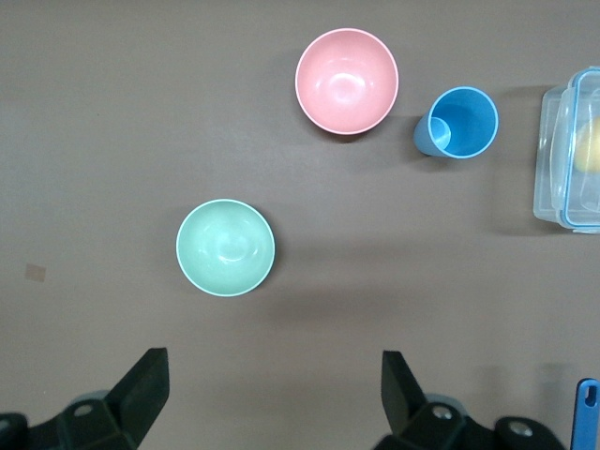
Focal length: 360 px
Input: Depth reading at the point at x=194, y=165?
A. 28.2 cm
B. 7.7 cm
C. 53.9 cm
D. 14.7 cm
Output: C
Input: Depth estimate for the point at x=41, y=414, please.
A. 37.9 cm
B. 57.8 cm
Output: B
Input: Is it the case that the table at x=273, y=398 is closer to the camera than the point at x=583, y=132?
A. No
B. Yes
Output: A
